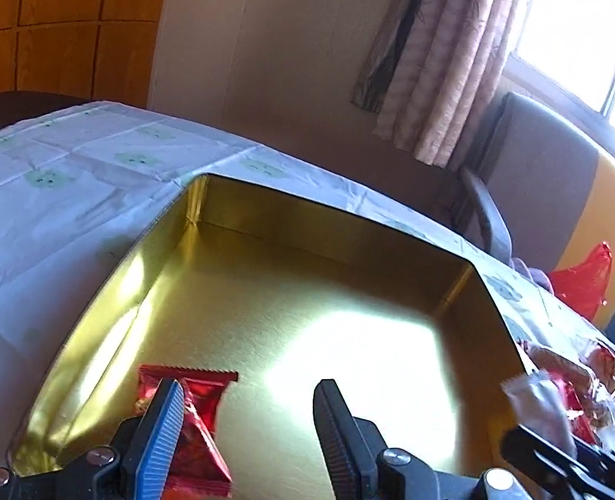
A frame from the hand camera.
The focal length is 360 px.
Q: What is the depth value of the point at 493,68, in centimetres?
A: ~97.4 centimetres
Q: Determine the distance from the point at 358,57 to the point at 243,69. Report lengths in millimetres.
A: ~500 millimetres
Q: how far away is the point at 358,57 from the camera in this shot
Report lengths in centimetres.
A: ~124.7 centimetres
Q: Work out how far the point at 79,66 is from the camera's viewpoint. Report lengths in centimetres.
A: ~107.3 centimetres
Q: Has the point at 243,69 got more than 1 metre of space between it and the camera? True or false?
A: true
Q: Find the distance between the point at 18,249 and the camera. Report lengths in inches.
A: ~8.7 inches
